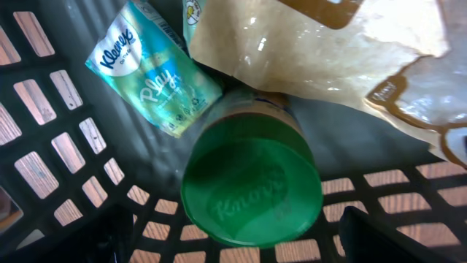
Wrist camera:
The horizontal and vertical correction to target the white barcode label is 0.043 m left and 0.071 m up.
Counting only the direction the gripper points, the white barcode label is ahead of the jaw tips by 0.078 m.
